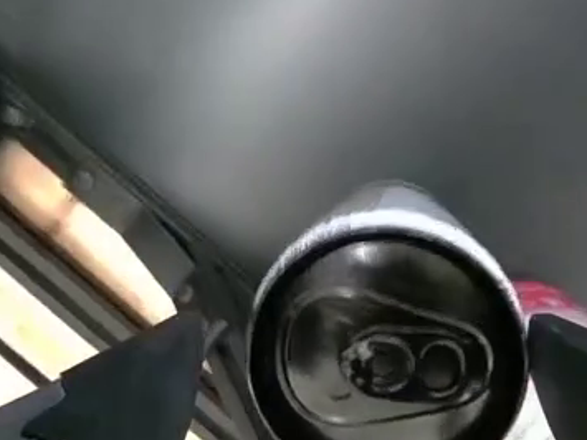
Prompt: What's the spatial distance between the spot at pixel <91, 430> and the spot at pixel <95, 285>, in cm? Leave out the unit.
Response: 22.8

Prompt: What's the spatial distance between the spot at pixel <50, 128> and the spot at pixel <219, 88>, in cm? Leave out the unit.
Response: 8.7

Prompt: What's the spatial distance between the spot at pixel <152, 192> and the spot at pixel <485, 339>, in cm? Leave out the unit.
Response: 21.6

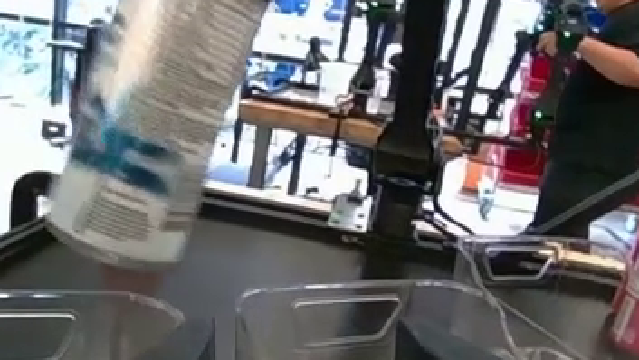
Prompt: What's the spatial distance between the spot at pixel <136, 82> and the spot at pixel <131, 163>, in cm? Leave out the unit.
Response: 3.0

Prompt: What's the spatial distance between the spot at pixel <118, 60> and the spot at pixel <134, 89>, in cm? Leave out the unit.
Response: 1.2

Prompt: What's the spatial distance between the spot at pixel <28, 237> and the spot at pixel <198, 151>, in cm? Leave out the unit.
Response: 49.8

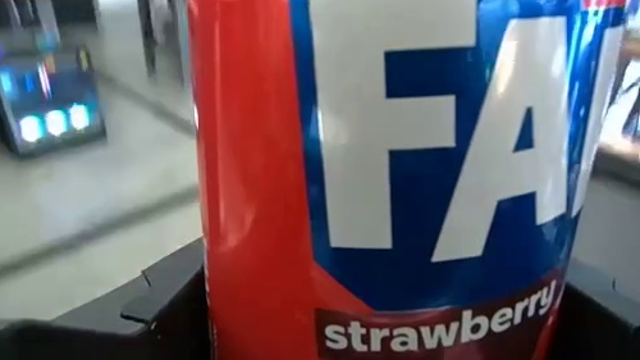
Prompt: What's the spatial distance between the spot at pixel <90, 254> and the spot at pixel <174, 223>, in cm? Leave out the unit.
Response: 32.4

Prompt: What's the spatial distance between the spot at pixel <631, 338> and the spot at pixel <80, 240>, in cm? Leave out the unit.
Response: 183.8

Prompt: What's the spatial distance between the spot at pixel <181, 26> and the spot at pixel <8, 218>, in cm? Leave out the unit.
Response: 173.1

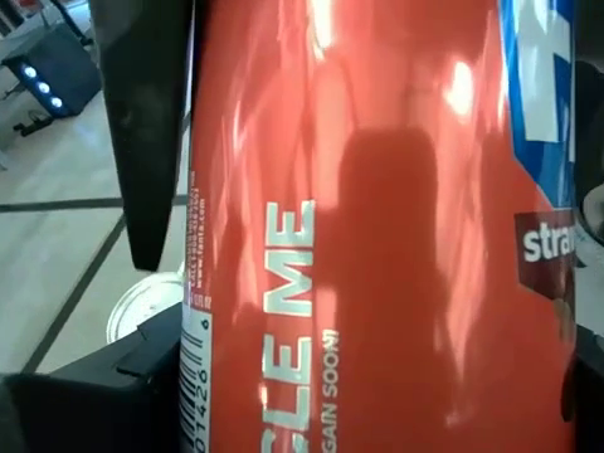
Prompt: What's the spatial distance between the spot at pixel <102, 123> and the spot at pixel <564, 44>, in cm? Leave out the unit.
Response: 296.6

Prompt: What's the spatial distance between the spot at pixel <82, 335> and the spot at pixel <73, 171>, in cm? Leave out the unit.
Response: 118.9

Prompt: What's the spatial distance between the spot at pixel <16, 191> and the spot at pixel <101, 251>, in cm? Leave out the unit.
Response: 100.4

